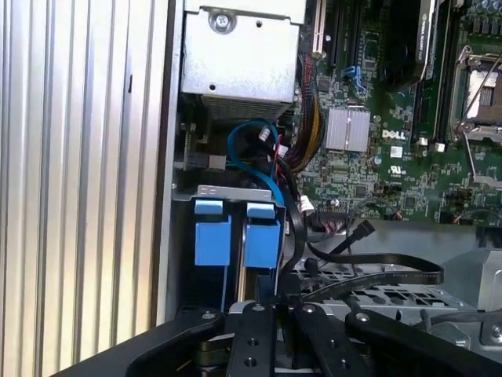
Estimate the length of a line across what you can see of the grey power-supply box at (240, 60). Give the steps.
True span ≈ 6.1 cm
Edge pixels: (183, 60), (296, 60)
Span in pixels = 296 - 183 = 113 px
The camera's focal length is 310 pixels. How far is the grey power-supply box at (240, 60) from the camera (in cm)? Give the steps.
Distance from the camera = focal length · true span / span in pixels = 310 · 6.1 / 113 = 16.7 cm
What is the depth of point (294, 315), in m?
0.115
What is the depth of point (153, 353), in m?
0.088
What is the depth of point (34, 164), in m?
0.319
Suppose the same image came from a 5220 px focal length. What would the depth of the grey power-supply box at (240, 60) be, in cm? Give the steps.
Distance from the camera = focal length · true span / span in pixels = 5220 · 6.1 / 113 = 281.8 cm
